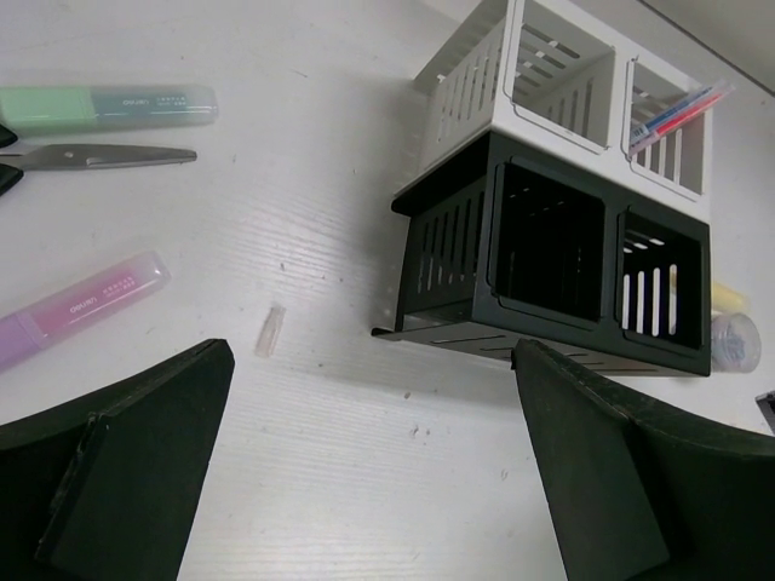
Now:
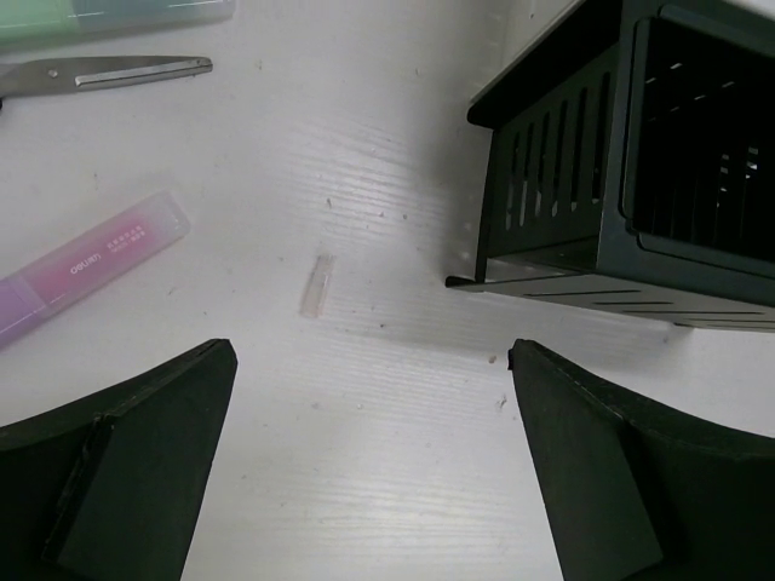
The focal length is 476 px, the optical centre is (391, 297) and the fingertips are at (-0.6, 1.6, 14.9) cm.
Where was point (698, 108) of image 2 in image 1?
[545, 215]
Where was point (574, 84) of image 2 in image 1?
[464, 194]
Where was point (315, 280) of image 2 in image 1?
[268, 326]
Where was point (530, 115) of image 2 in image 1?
[437, 211]
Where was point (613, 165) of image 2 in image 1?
[482, 251]
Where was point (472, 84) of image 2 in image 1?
[396, 182]
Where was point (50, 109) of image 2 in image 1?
[61, 181]
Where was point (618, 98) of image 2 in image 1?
[485, 210]
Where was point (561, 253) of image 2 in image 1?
[454, 310]
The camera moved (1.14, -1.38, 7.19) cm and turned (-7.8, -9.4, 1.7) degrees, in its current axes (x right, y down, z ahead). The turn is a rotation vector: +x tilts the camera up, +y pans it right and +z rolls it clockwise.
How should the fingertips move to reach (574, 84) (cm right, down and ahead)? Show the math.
In image 1: (464, 194)
Lens distortion: small, but there's too little parallax to triangulate reliably
Depth: about 19.4 cm
Right of the camera: about 7.6 cm
Down from the camera: about -8.8 cm
Offset = (right, down, depth) - fingertips = (7.6, -8.8, 19.4) - (-0.6, 1.6, 14.9) = (8.2, -10.4, 4.5) cm
Between the fingers? no
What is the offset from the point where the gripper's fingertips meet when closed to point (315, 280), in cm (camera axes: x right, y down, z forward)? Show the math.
In image 1: (268, 326)
Lens distortion: small
Corrected for the turn = (268, 326) rotated by (7.8, 9.4, -1.7) degrees = (349, 263)
Shift in x = 349 - 315 = 34 px
Pixels from centre = 349 - 391 = -42 px
Depth = (focal length * move right - pixels from centre * move ahead) / shift = (476 * 1.14 - (-42) * 7.19) / 34 = (542.64 - (-301.98)) / 34 = 844.62 / 34 = 24.8 cm
Right of the camera = (x - centre x) * depth / focal length = (315 - 391) * 24.8 / 476 = -4.0 cm
Down from the camera = (y - centre y) * depth / focal length = (280 - 297) * 24.8 / 476 = -0.9 cm
Offset = (right, down, depth) - fingertips = (-4.0, -0.9, 24.8) - (-0.6, 1.6, 14.9) = (-3.4, -2.5, 9.9) cm
Between the fingers? no
